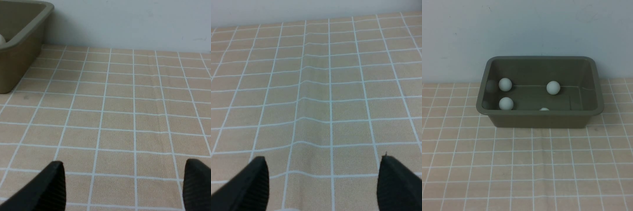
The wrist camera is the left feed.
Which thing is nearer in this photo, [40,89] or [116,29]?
[40,89]

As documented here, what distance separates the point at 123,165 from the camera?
313 mm

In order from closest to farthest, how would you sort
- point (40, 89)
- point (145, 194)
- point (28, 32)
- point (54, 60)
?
point (145, 194) < point (28, 32) < point (40, 89) < point (54, 60)

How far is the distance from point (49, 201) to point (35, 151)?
0.795 ft

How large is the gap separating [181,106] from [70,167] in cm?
20.2

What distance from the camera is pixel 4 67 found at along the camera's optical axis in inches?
15.24

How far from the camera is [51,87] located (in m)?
0.446

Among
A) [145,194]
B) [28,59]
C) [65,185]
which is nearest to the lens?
[65,185]

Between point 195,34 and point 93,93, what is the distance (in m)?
0.272

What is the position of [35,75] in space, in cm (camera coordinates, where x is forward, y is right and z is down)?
(47.3, -12.3, -5.2)

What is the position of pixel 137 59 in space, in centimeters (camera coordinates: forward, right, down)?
(54.1, 6.5, -9.5)

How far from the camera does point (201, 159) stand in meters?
0.322

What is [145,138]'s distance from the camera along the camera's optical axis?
1.153ft

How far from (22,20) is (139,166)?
1.251 feet

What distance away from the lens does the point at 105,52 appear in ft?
1.846

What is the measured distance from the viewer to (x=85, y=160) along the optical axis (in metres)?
0.317

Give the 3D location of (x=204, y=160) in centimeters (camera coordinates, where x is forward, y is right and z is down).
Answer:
(32.2, 12.2, 6.8)

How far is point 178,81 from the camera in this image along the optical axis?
0.474 meters

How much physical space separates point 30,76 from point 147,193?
0.968 ft

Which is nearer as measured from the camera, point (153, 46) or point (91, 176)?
point (91, 176)

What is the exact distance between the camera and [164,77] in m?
0.485

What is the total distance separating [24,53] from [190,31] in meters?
0.335

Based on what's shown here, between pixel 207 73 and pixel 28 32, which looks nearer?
pixel 28 32
